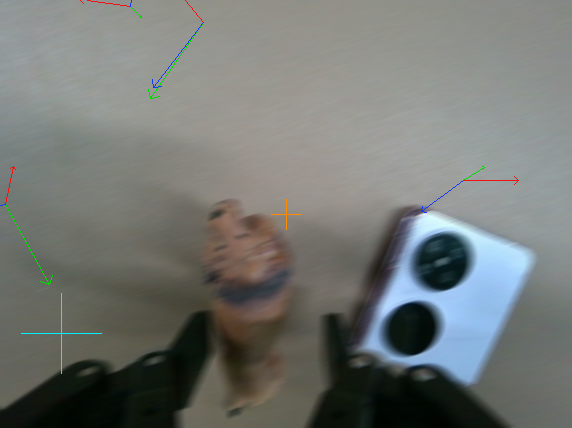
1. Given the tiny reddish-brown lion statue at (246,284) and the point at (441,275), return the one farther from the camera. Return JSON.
{"estimate": "point at (441,275)"}
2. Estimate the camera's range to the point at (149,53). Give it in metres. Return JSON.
{"estimate_m": 0.162}
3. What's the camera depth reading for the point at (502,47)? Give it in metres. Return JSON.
{"estimate_m": 0.176}
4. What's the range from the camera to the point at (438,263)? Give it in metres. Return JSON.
{"estimate_m": 0.170}
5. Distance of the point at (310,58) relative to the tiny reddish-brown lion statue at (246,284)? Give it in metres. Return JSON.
{"estimate_m": 0.116}
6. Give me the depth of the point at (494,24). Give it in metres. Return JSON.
{"estimate_m": 0.174}
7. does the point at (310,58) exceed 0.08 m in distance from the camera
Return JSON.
{"estimate": true}
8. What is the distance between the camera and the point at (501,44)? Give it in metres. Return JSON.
{"estimate_m": 0.176}
